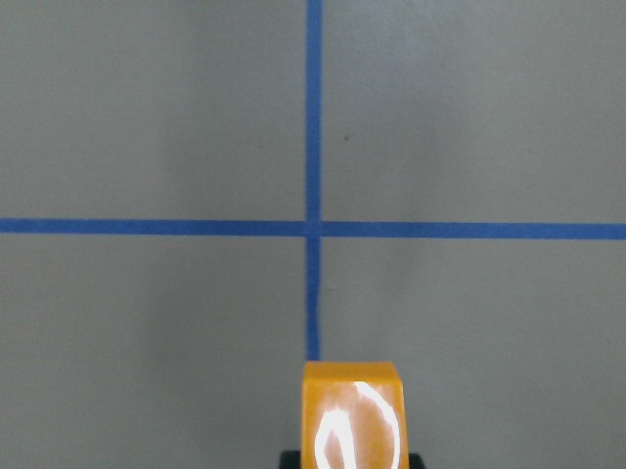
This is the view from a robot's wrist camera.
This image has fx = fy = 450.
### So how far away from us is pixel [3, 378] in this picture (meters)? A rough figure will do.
That's 0.31 meters.

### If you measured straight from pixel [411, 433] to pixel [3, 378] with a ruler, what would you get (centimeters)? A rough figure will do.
Close to 28 centimeters.

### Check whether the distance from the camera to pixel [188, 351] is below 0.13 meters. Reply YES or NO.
NO

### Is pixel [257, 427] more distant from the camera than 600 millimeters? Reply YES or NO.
NO

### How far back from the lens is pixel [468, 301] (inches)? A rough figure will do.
Close to 11 inches.

